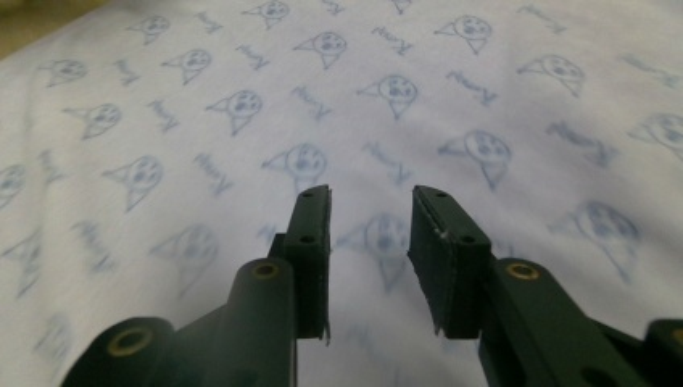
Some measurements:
- Depth reading at the point at (49,318)? Round it.
- Roughly 6 inches.
- From where this photo was taken, how far away is the point at (140,54)? Round it.
- Roughly 9 inches.
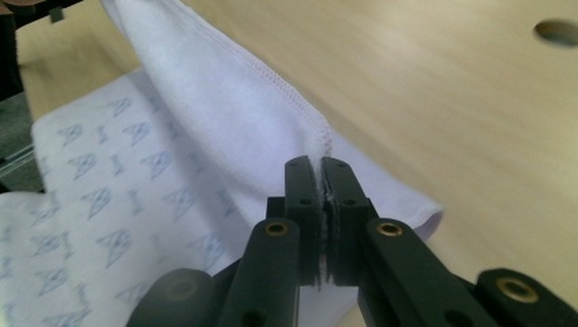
- Depth reading at the point at (194,263)? Round it.
- Roughly 9 inches.
- From where this photo was taken, how far away is the point at (96,251)? Round it.
- Roughly 10 inches.
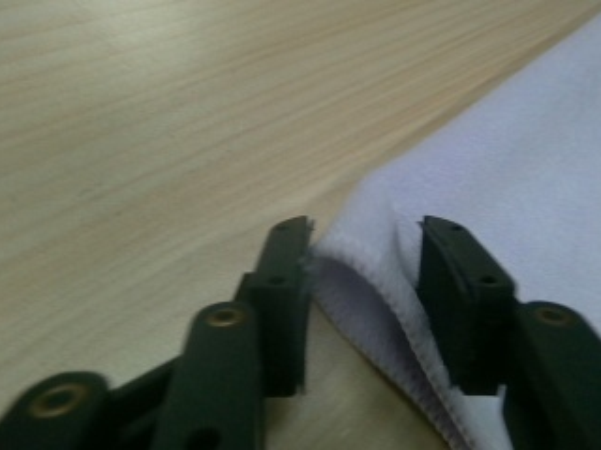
- Depth reading at the point at (461,40)? Round it.
- Roughly 7 inches.
- From where this photo was taken, how far away is the point at (297,102)? Round it.
- Roughly 6 inches.
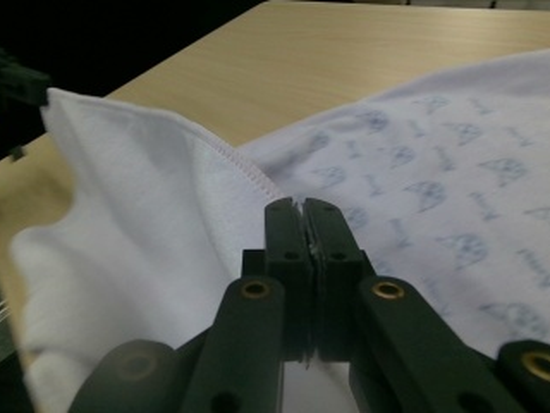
- Depth reading at the point at (401,252)? Round it.
- Roughly 10 inches.
- From where this photo was taken, how far away is the point at (353,24)? Round it.
- Roughly 21 inches.
